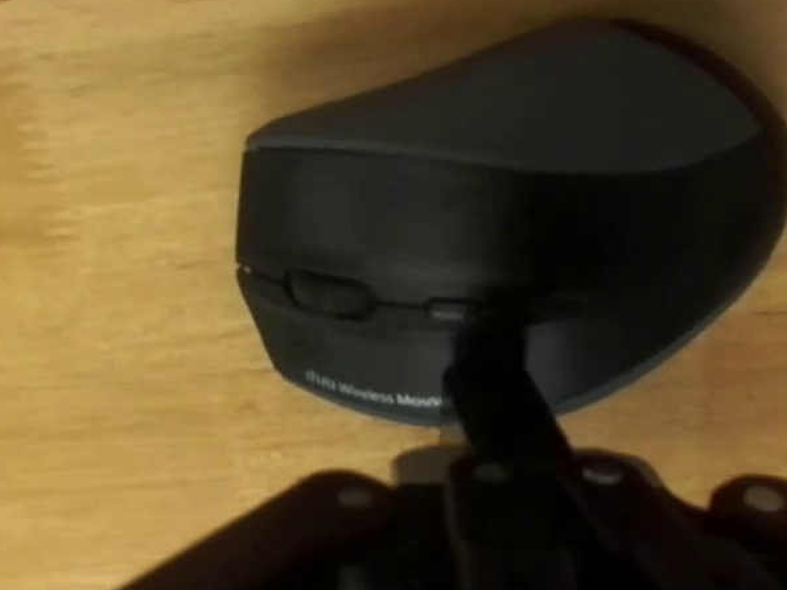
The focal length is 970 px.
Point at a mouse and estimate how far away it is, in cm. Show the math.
Position in the image: (369, 206)
Edges: (462, 58), (581, 405)
Span in pixels = sqrt((581 - 462)^2 + (405 - 58)^2) = 367 px
True span ≈ 6.3 cm
Distance = focal length * true span / span in pixels = 970 * 6.3 / 367 = 16.7 cm
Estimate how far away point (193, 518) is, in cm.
24.1
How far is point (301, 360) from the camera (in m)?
0.178
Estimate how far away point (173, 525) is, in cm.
24.3
